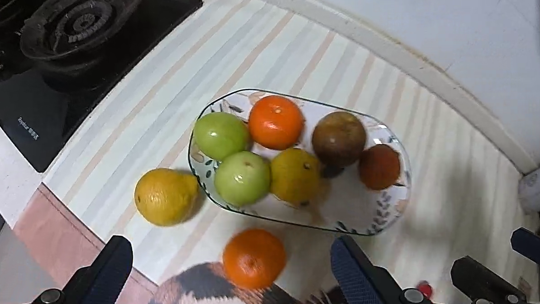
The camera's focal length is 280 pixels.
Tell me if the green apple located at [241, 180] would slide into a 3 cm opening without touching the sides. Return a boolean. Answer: false
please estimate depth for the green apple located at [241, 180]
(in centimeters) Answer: approx. 26.1 cm
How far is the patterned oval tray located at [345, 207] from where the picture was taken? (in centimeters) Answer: approx. 30.8 cm
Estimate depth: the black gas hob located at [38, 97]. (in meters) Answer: approx. 0.374 m
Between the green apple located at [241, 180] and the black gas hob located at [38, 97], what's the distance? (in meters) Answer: approx. 0.372 m
